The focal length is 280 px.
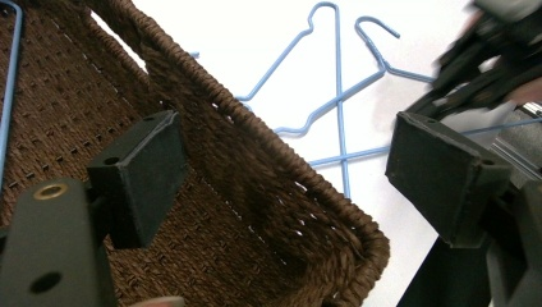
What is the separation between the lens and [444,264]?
0.770 ft

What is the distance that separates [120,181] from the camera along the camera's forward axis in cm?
6.8

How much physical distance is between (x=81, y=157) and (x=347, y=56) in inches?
11.40

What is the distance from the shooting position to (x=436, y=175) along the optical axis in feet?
0.27

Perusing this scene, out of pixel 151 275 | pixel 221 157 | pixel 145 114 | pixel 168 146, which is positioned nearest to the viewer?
pixel 168 146

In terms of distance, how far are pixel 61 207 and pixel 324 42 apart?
329 mm

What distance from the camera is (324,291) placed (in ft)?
0.32

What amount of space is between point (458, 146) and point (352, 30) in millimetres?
329

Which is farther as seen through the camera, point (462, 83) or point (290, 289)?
point (462, 83)

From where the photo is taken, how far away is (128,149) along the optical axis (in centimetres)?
7.4

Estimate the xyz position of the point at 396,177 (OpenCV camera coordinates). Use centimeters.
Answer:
(4.7, 0.9, 10.2)

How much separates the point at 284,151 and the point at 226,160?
0.05m

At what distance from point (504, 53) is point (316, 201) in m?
0.21

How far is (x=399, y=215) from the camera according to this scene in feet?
0.78

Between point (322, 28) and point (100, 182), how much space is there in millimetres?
342

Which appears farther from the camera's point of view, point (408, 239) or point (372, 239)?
point (408, 239)

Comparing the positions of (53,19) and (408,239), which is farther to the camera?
(53,19)

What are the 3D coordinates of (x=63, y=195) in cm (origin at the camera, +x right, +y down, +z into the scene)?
(-5.0, 1.0, 6.7)

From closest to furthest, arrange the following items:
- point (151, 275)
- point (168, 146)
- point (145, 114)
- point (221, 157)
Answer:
point (168, 146) < point (221, 157) < point (151, 275) < point (145, 114)

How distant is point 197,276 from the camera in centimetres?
18.1

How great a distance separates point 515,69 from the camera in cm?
19.8

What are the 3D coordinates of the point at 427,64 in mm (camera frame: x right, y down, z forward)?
(202, -113, 351)

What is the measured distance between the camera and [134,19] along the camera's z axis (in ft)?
0.43
